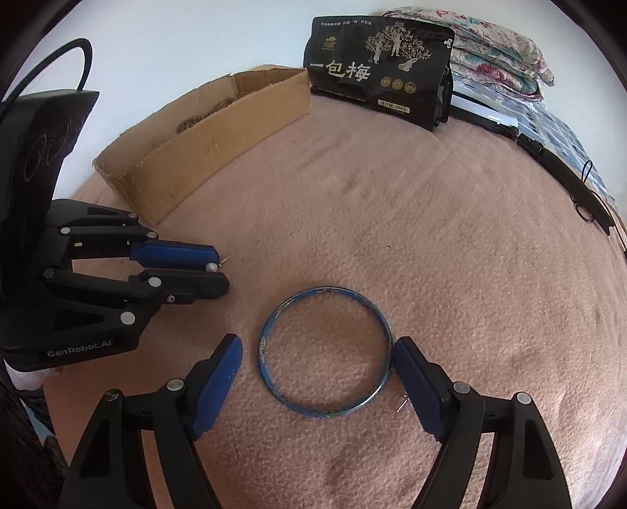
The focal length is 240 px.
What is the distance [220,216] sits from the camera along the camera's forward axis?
176mm

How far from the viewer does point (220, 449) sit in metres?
0.093

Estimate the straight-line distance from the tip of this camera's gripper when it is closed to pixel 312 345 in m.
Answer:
0.009

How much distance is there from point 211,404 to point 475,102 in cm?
62.5

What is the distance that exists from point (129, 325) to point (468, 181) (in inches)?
10.62

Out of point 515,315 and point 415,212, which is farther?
point 415,212

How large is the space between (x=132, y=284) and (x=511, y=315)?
215 millimetres

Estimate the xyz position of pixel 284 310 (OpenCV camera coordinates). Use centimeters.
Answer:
(-1.7, 2.1, 13.2)

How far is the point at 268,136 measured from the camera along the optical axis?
242 millimetres

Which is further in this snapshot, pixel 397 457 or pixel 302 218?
pixel 302 218

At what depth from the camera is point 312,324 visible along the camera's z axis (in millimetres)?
126

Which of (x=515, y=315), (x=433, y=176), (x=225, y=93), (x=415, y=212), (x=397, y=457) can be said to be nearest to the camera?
(x=397, y=457)

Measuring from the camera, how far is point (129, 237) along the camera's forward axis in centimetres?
11.5

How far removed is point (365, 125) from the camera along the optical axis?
24.4 cm

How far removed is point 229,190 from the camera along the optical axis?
0.192 metres

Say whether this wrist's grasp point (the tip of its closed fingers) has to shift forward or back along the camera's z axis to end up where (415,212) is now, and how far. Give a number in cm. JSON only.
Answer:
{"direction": "forward", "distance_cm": 3.5}

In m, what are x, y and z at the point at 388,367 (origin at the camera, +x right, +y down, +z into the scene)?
(0.036, 0.048, 0.110)

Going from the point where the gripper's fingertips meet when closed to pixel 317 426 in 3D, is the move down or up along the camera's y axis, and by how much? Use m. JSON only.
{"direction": "down", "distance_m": 0.038}

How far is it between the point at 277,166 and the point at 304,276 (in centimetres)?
12.1

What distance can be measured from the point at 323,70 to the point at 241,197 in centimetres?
27.5

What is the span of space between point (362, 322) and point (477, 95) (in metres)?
0.592

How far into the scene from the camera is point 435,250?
144 mm

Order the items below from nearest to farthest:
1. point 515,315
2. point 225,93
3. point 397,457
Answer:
point 397,457
point 515,315
point 225,93

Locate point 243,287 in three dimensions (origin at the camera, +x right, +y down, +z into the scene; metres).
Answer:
(-0.043, 0.009, 0.141)

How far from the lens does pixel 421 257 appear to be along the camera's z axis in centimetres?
14.2

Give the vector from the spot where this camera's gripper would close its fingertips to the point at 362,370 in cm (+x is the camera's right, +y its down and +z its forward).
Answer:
(2.2, 1.3, -1.7)
